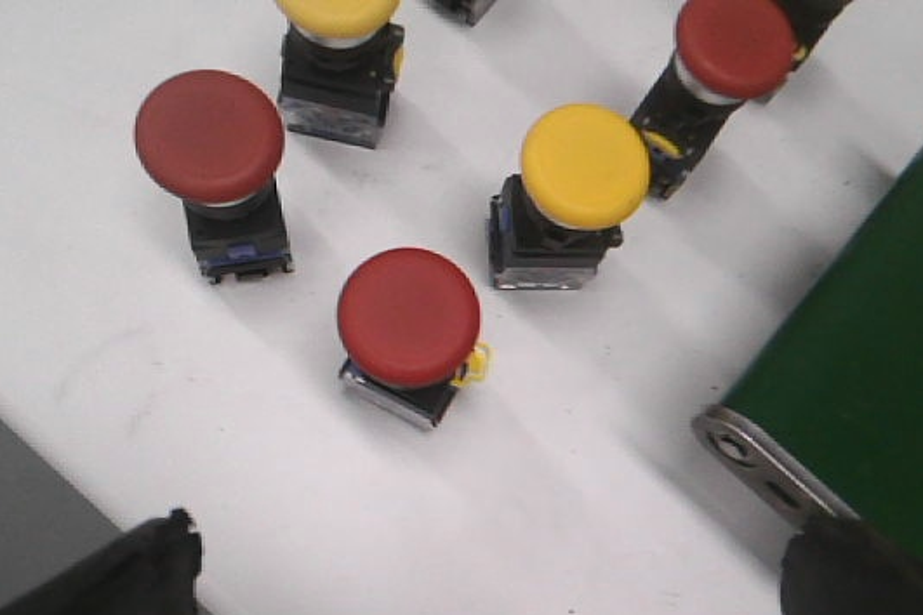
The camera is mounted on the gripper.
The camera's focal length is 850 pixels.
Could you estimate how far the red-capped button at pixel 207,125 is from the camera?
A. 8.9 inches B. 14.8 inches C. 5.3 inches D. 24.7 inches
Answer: A
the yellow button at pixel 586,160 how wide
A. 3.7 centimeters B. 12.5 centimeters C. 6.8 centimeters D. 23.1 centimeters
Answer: A
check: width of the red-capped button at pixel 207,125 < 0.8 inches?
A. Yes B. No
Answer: B
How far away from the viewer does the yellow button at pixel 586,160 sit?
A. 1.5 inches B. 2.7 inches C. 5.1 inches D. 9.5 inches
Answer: D
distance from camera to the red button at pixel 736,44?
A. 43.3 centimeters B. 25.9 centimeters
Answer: B
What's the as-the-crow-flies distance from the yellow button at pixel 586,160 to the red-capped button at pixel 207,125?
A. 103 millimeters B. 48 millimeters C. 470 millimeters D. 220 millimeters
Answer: A
